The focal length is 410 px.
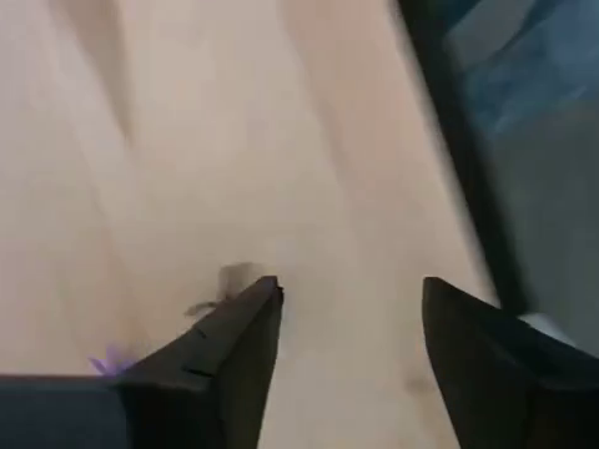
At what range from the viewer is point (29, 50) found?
141 millimetres

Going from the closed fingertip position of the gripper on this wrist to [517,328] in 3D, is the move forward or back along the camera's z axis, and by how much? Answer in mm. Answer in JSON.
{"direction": "back", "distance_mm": 38}

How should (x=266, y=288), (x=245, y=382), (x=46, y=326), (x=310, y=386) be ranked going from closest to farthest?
(x=245, y=382) → (x=266, y=288) → (x=46, y=326) → (x=310, y=386)

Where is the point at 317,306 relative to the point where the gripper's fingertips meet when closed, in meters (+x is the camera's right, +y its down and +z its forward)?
(-0.008, 0.013, 0.053)

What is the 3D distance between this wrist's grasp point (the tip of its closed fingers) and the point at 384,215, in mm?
71

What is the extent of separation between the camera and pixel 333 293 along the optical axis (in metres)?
0.163

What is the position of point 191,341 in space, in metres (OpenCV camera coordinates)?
(-0.018, 0.020, 0.069)

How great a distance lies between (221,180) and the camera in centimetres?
15.5

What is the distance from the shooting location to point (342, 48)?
17.2 centimetres

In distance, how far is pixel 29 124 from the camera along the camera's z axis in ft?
0.456

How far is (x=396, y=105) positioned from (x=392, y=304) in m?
0.087

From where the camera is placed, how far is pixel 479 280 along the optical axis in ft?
0.600

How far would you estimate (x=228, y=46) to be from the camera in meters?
0.159

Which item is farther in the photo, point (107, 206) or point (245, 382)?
point (107, 206)

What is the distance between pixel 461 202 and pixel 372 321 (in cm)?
6.9

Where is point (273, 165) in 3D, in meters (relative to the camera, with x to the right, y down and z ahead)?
(-0.010, -0.023, 0.160)

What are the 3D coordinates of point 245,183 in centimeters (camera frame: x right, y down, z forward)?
(-2.1, -1.6, 15.7)

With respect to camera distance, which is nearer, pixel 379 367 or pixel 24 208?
pixel 24 208

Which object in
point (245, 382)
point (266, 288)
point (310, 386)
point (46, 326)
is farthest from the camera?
point (310, 386)

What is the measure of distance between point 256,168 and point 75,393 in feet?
0.424

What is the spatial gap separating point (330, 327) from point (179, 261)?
0.210 feet

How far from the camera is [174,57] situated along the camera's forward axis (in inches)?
6.03

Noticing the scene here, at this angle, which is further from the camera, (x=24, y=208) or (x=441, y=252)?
(x=441, y=252)

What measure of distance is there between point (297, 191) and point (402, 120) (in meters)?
0.059

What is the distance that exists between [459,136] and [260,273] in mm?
111

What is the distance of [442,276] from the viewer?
0.582 ft

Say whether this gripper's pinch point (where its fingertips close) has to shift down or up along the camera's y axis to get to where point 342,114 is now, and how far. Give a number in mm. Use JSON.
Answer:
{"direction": "up", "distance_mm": 66}
